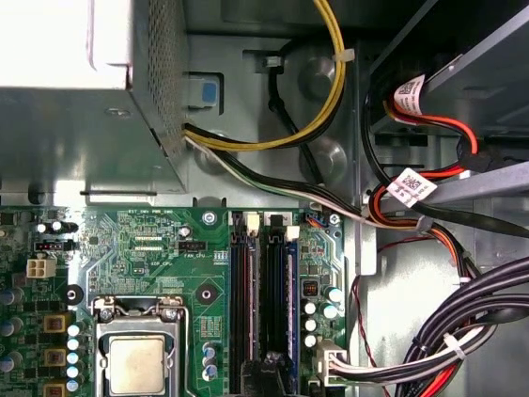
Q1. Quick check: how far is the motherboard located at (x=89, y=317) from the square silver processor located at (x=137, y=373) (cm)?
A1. 4.1 cm.

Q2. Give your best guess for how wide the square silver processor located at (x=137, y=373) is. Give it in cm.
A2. 3.0 cm.

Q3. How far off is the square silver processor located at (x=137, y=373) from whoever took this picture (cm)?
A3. 20.3 cm.

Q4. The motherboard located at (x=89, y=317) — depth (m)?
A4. 0.207 m.

